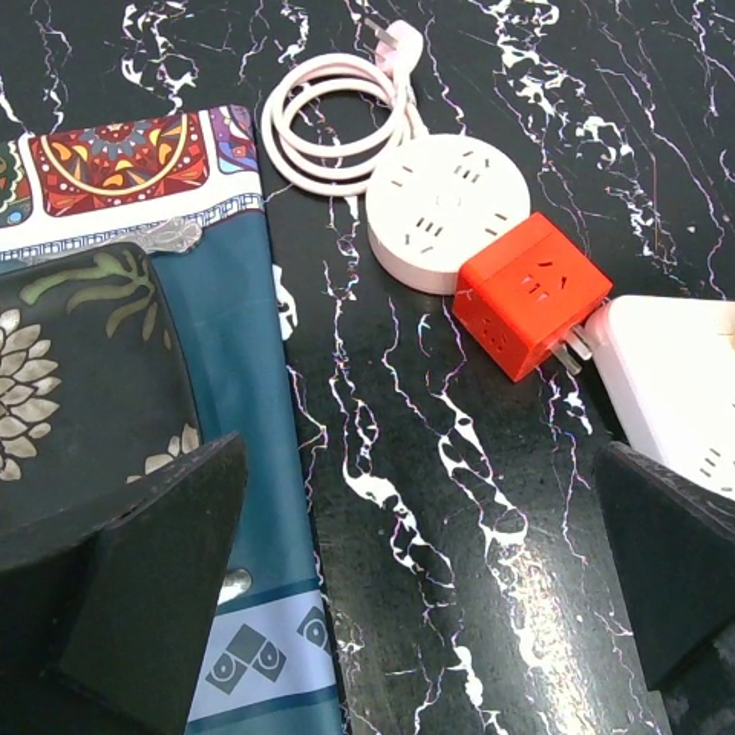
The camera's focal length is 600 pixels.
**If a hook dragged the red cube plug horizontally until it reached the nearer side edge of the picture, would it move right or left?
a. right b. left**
a

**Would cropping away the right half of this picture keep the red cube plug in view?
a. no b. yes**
a

